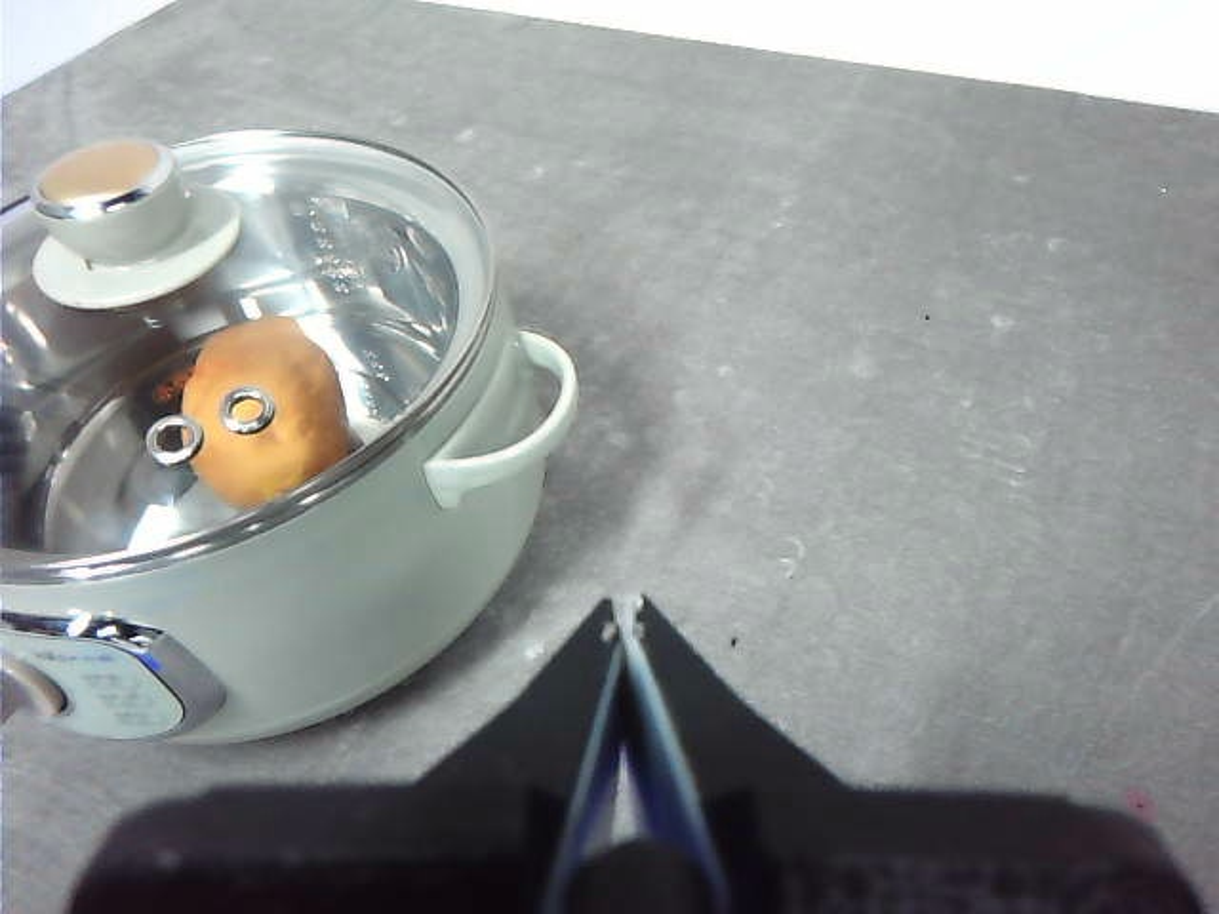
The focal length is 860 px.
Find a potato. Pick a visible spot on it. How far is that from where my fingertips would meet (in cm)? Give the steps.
Where the fingertips would meet: at (623, 619), depth ~ 13.4 cm
Potato: at (263, 435), depth ~ 32.9 cm
Forward = object depth - fingertip depth = 32.9 - 13.4 = 19.5 cm
Right of the fingertips ~ -13.8 cm
Down from the fingertips ~ -3.3 cm
Total distance = sqrt(forward**2 + right**2 + down**2) = sqrt(19.5**2 + (-13.8)**2 + (-3.3)**2) = 24.1 cm
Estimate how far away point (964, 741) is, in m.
0.335
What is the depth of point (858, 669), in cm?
35.8
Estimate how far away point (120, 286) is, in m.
0.283
